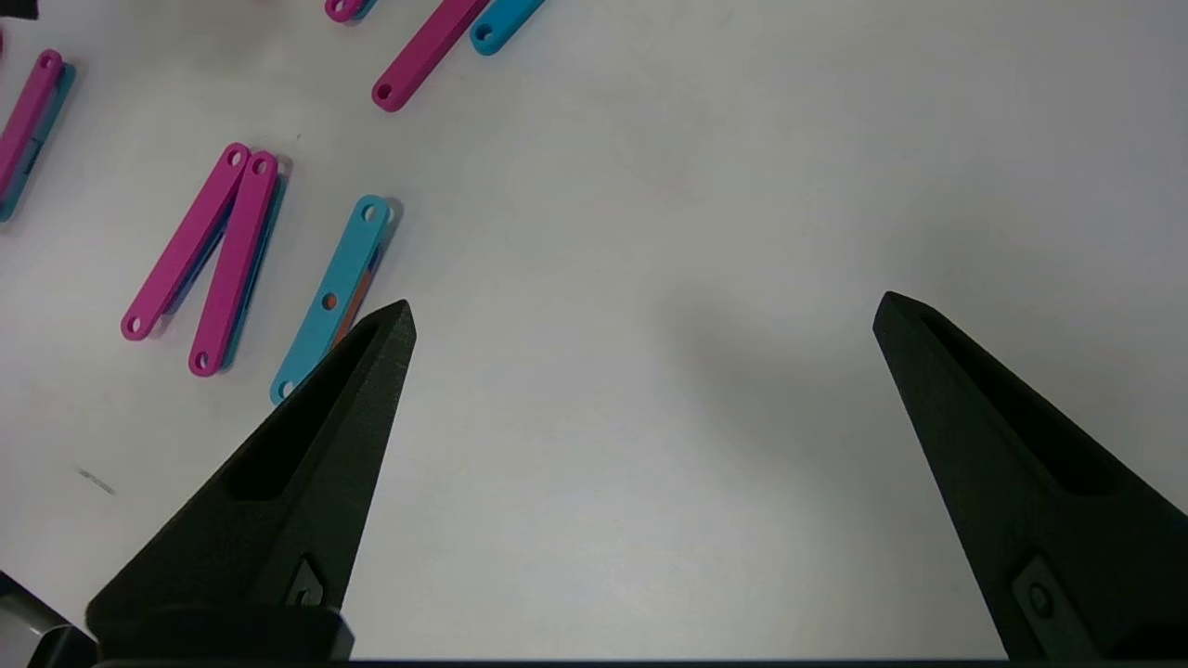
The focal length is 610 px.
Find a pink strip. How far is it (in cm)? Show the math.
Position in the image: (216, 193)
Endpoints: (129, 340), (245, 147)
Size in pixels = √((245 − 129)² + (340 − 147)²) = 225 px
Physical size ≈ 12.9 cm
Distance = focal length × physical size / size in pixels = 610 × 12.9 / 225 = 35.0 cm
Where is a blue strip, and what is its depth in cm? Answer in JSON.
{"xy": [365, 235], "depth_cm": 30.9}
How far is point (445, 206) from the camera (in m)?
0.313
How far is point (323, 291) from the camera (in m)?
0.310
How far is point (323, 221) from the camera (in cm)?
33.3
